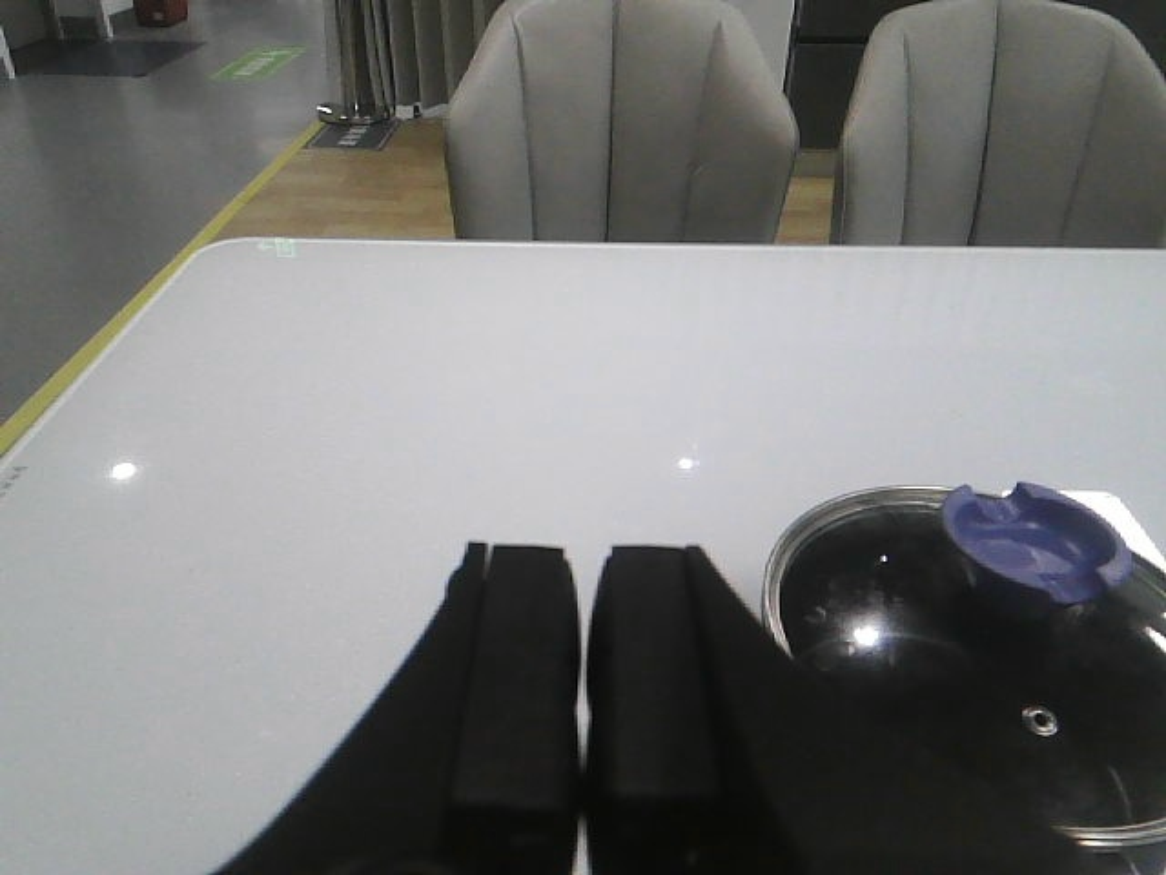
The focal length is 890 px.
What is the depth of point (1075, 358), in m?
0.70
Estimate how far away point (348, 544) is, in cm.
50.8
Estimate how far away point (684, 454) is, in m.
0.59
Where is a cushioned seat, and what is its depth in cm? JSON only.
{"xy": [609, 119], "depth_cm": 128.5}
